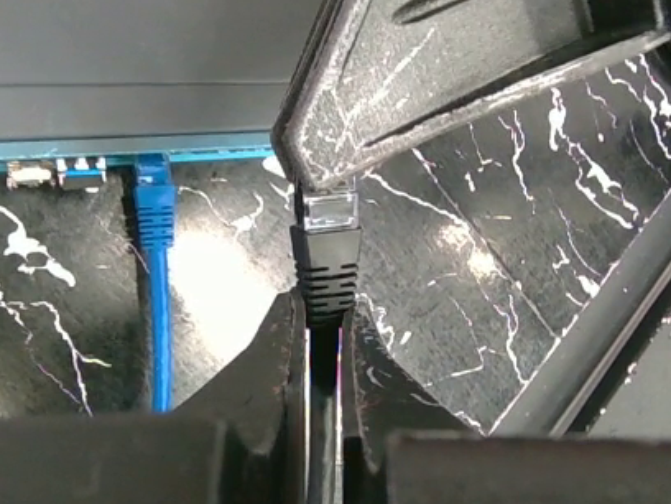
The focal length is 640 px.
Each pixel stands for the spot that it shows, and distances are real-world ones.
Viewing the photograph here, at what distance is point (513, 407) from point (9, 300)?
219mm

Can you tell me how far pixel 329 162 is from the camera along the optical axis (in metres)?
0.124

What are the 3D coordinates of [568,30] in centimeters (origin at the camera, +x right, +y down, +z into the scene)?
(4.9, -4.7, 13.4)

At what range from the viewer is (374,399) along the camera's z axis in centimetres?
8.9

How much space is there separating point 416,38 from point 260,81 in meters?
0.098

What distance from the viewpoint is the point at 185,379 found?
0.790 ft

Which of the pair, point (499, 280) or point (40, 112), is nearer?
point (40, 112)

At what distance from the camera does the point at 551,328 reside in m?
0.312

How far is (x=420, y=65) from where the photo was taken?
12.5 centimetres

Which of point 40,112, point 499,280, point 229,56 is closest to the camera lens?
point 40,112

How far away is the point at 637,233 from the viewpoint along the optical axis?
337 mm

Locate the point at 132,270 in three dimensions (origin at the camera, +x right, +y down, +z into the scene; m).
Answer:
(-0.074, 0.007, 0.234)

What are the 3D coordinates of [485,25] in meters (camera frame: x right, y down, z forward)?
(0.030, -0.045, 0.127)

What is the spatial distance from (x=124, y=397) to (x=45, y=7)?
0.133 metres

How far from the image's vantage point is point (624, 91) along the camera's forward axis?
0.336 m

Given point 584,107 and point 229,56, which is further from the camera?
point 584,107

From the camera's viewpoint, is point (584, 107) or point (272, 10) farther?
point (584, 107)

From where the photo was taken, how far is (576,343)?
1.047ft

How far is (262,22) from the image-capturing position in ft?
0.693

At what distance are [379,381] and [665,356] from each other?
300 mm

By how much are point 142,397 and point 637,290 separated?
25.5 centimetres

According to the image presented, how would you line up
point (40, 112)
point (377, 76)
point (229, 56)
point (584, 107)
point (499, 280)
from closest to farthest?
point (377, 76), point (40, 112), point (229, 56), point (499, 280), point (584, 107)

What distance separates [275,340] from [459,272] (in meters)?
0.190
